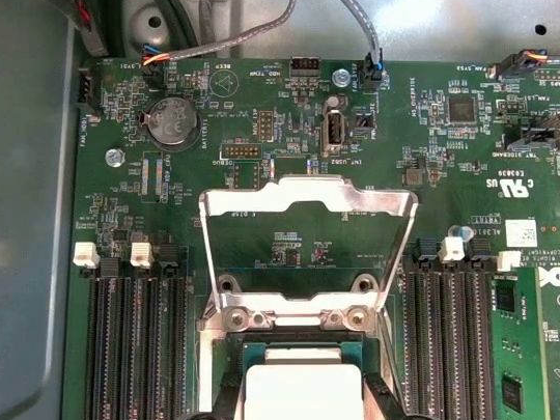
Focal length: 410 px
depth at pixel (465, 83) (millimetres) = 178
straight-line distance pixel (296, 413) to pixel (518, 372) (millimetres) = 79
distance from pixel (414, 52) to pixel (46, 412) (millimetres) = 216
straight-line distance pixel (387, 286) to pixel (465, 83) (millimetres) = 95
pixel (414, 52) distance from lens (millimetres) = 194
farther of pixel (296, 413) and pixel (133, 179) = pixel (133, 179)
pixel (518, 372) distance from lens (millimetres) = 143
